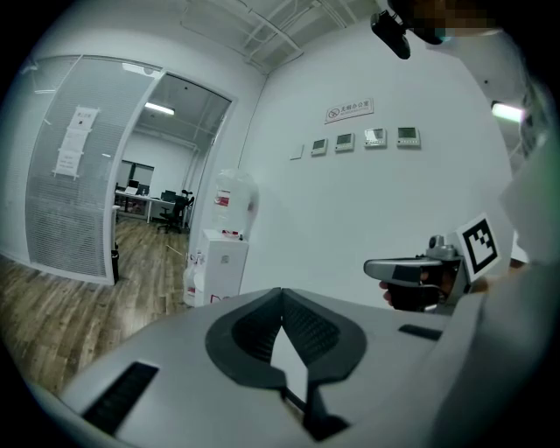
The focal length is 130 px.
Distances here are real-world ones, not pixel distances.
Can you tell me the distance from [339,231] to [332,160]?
1.061 ft

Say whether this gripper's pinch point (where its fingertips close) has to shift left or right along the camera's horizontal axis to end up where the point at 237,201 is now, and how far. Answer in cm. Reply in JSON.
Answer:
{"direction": "left", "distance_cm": 28.1}

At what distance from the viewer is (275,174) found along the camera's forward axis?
0.83 metres

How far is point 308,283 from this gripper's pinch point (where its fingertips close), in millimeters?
509

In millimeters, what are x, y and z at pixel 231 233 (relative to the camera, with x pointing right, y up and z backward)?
(-320, -60, -860)

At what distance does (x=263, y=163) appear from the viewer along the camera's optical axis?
950 mm

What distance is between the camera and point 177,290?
46.80 inches

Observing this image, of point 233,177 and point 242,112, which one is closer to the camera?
point 233,177

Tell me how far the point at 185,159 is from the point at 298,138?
15.101 ft

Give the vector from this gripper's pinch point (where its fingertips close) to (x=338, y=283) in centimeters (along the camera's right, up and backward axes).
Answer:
(22.1, -17.8, -35.1)

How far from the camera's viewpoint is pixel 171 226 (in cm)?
314.2

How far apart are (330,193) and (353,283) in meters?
0.37

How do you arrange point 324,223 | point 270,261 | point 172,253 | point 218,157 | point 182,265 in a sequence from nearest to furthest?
point 324,223
point 270,261
point 218,157
point 182,265
point 172,253

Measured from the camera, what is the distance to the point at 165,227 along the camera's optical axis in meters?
3.07

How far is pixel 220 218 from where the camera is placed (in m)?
0.83

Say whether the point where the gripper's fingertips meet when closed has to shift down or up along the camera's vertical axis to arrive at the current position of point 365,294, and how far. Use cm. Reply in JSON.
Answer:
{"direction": "down", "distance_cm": 19.2}

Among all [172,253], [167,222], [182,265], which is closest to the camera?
[182,265]

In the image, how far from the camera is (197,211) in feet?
4.26

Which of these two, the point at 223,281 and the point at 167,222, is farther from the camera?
the point at 167,222

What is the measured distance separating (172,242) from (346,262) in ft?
10.72

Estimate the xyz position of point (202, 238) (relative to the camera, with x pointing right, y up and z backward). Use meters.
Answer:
(-0.554, -0.103, -0.878)

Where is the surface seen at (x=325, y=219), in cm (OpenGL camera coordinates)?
(19.5, 2.2, -54.4)

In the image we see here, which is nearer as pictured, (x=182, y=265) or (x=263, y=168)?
(x=263, y=168)

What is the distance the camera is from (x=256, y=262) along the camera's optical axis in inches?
33.30

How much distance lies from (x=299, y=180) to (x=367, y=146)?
1.179ft

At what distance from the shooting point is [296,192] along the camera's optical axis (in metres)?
0.68

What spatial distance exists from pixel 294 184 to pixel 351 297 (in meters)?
0.59
